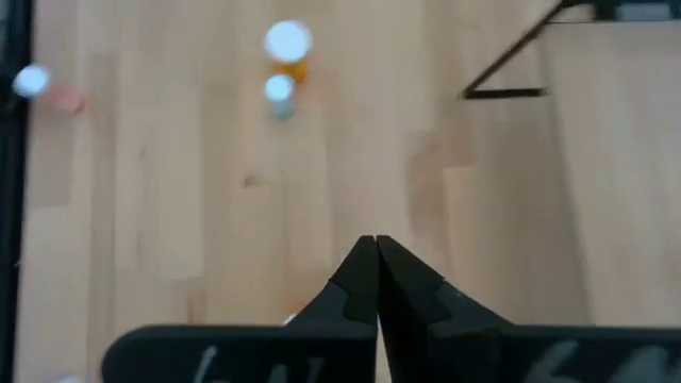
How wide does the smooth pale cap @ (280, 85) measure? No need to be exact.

0.03m.

